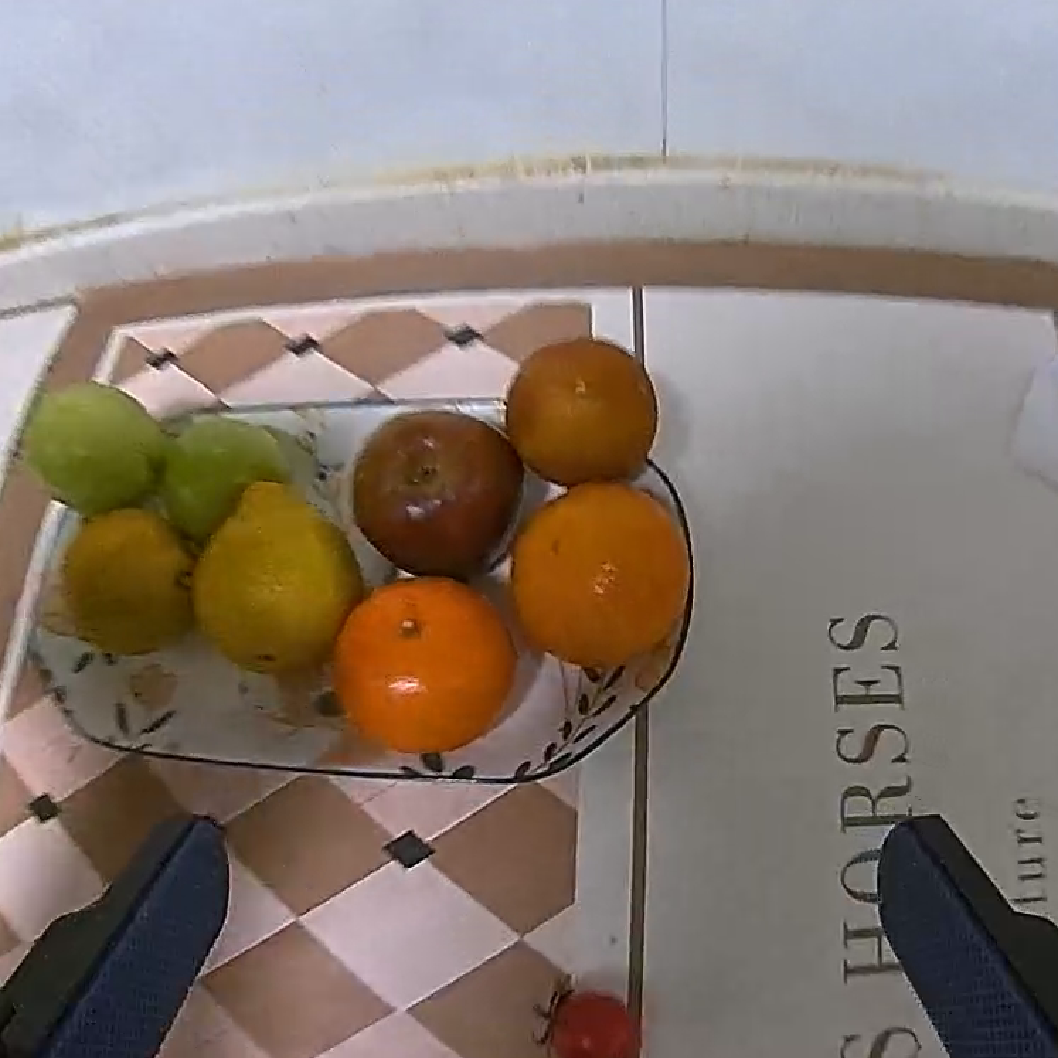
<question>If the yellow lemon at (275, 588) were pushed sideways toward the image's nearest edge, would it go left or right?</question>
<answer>left</answer>
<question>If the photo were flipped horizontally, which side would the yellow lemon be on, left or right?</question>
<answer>right</answer>
